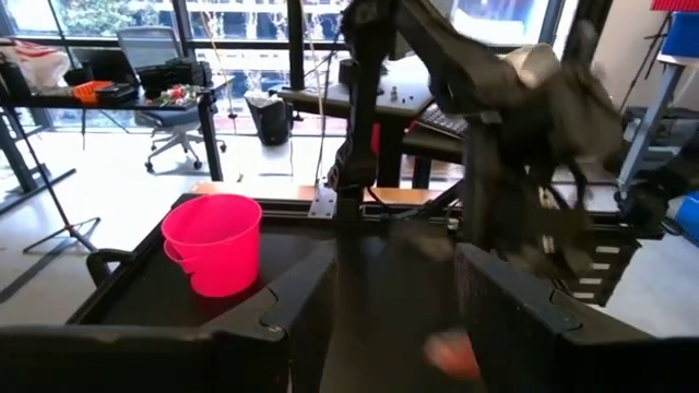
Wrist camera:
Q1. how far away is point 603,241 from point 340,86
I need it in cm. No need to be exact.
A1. 84

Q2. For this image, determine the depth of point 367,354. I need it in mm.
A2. 469

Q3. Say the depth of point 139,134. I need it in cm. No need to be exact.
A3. 332

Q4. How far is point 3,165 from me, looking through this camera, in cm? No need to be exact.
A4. 250

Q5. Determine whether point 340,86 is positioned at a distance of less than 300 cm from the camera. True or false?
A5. true

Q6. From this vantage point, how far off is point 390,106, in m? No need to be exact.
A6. 0.98

